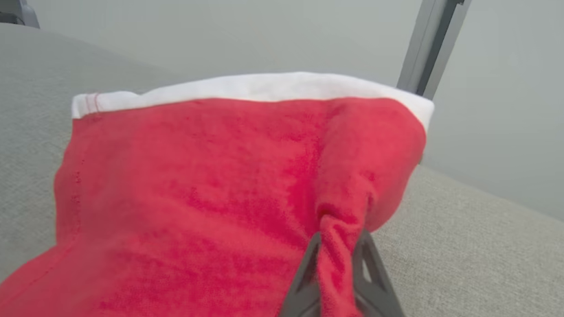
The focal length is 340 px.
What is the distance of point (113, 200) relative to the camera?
132 millimetres

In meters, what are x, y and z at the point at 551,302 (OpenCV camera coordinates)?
(0.161, 0.085, 0.171)

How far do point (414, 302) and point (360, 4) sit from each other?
1.717ft

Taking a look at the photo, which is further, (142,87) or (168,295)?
(142,87)

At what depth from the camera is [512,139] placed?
0.517m

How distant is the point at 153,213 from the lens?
12.0 centimetres

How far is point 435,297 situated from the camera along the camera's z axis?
165mm

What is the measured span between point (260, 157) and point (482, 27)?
50.7 cm

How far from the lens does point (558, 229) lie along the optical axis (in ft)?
0.816

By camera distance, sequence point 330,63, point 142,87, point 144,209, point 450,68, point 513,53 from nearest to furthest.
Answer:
point 144,209 < point 142,87 < point 513,53 < point 450,68 < point 330,63

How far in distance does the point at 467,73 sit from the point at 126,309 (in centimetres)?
56.7

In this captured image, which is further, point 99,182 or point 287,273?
point 99,182

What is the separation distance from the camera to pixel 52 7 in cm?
96.4

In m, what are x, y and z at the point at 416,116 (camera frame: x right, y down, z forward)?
(0.050, -0.016, 0.124)

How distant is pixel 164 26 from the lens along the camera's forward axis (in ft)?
2.636

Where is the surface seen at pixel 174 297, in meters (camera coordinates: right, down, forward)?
(-0.032, 0.041, 0.102)

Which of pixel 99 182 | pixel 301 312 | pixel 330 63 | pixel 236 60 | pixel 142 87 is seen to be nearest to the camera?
pixel 301 312

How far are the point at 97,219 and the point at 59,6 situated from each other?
101.5cm

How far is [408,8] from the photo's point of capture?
53.4 cm

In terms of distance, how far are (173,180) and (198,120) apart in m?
0.029

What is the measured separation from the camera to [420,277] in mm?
176

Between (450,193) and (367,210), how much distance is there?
8.26 inches

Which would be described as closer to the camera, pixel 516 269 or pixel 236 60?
pixel 516 269
